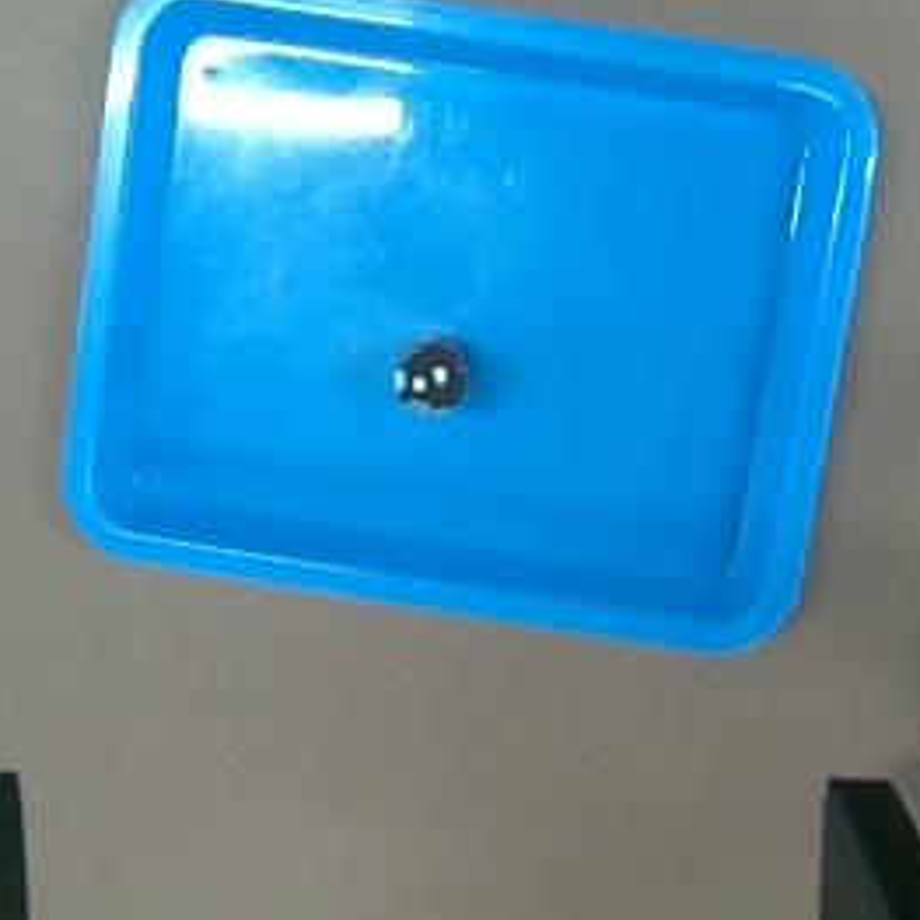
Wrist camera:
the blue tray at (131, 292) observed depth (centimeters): 61.4
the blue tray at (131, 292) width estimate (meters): 0.334
